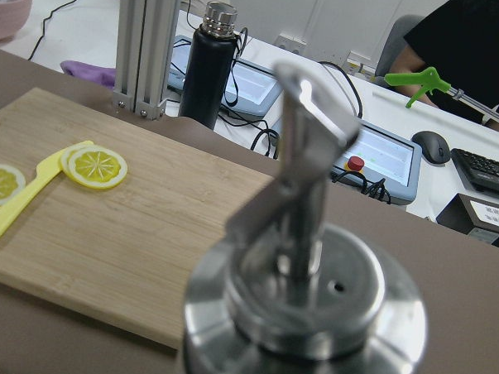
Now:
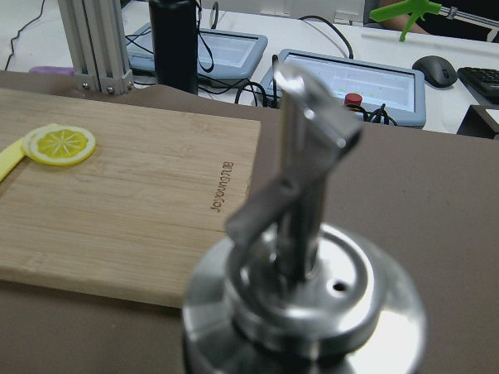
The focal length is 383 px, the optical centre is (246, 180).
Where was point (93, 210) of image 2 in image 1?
[119, 241]
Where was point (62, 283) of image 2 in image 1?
[84, 309]
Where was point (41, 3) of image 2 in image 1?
out of view
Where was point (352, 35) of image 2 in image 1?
[364, 92]
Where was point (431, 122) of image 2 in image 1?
[420, 198]
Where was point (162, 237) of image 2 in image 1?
[178, 282]
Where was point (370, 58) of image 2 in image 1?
[377, 120]
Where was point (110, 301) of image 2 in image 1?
[123, 333]
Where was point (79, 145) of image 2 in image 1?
[112, 170]
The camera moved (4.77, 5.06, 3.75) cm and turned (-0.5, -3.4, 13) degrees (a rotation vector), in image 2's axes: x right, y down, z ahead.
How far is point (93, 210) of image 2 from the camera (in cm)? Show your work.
Same point in image 1: (119, 241)
Lens distortion: small
Corrected for the turn = (119, 241) rotated by (0.5, 3.4, -13) degrees = (160, 261)
Shift in x = 160 - 93 = 67 px
Pixels from centre = 160 - 246 = -86 px
Depth = (focal length * move right - pixels from centre * move ahead) / shift = (383 * 4.77 - (-86) * 3.75) / 67 = (1826.91 - (-322.5)) / 67 = 2149.41 / 67 = 32.1 cm
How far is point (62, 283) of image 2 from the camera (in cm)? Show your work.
Same point in image 1: (84, 309)
Lens distortion: small
Corrected for the turn = (84, 309) rotated by (0.5, 3.4, -13) degrees = (142, 333)
Shift in x = 142 - 62 = 80 px
Pixels from centre = 142 - 246 = -104 px
Depth = (focal length * move right - pixels from centre * move ahead) / shift = (383 * 4.77 - (-104) * 3.75) / 80 = (1826.91 - (-390)) / 80 = 2216.91 / 80 = 27.7 cm
